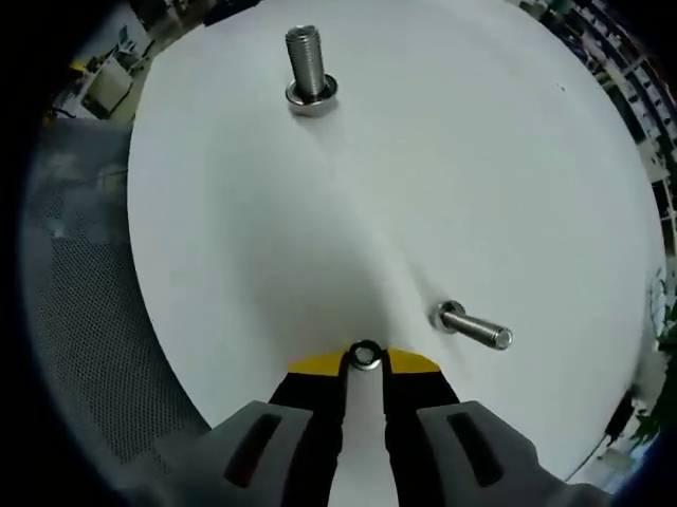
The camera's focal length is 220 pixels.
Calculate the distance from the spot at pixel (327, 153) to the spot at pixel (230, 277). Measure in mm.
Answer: around 101 millimetres
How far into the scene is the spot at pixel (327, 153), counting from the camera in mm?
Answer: around 134 millimetres
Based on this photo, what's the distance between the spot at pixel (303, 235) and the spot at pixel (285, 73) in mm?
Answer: around 152 millimetres
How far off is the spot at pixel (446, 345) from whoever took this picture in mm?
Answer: around 125 millimetres
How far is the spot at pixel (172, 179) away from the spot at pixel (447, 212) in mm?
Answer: around 212 millimetres
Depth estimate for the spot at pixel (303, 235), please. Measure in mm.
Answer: around 129 millimetres
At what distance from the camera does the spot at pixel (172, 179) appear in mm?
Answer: around 131 millimetres
